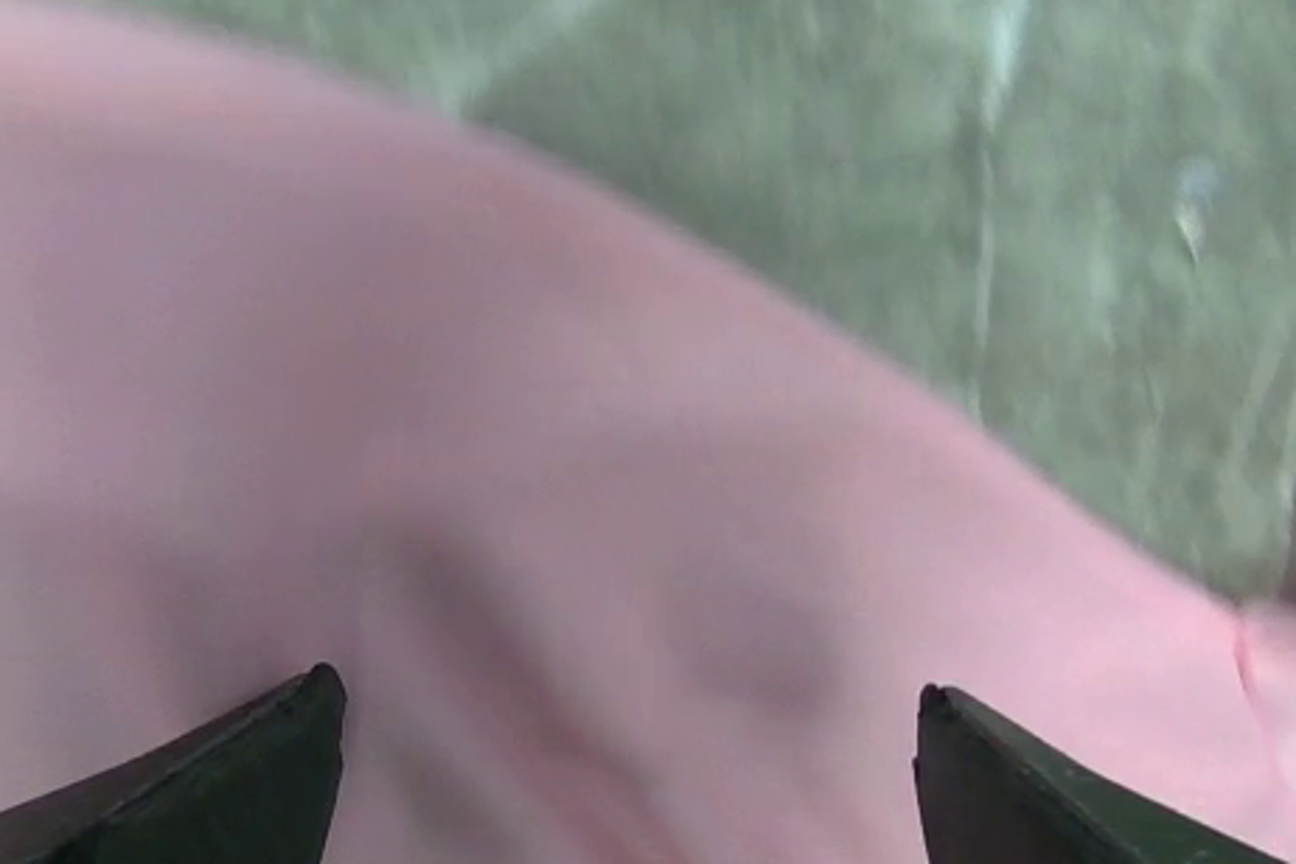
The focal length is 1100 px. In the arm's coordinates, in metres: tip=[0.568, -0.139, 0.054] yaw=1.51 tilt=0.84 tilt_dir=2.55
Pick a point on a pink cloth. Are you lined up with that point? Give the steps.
Pink cloth: at (208, 371)
Going straight down, the gripper lands at: (544, 656)
Gap right in the image ≈ -0.047 m
Gap up in the image ≈ 0.044 m
Image right, in the arm's axes = (cos(yaw), sin(yaw)) = (cos(1.51), sin(1.51)) = (0.061, 0.998)
Image up, in the arm's axes = (-sin(yaw), cos(yaw)) = (-0.998, 0.061)
Move = gap right × image right + gap up × image up = -0.047 × (0.061, 0.998) + 0.044 × (-0.998, 0.061) = (-0.047, -0.044) m
New position = tip + move = (0.568, -0.139) + (-0.047, -0.044) = (0.521, -0.183) m
Length of the move = √((-0.047)² + (-0.044)²) = 0.064 m
Lined up (within 0.02 m)? 0.064 ≥ 0.02, so no
